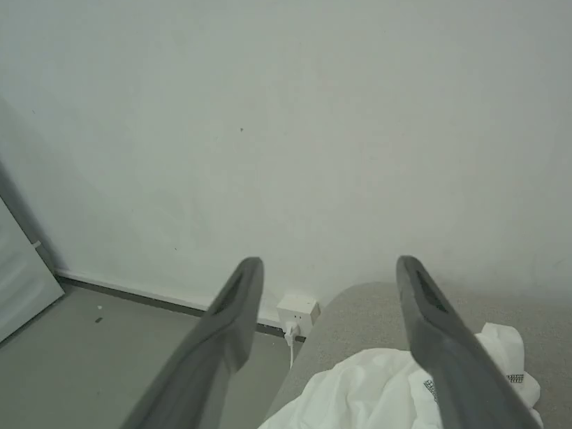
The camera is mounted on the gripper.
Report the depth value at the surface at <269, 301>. approx. 88 centimetres
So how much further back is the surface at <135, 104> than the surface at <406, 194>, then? approx. 18 centimetres
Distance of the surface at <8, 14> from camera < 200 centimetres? yes
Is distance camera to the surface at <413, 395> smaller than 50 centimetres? yes
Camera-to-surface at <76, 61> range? approx. 74 centimetres
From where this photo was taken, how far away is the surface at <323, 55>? approx. 50 centimetres
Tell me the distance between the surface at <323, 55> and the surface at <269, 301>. approx. 60 centimetres
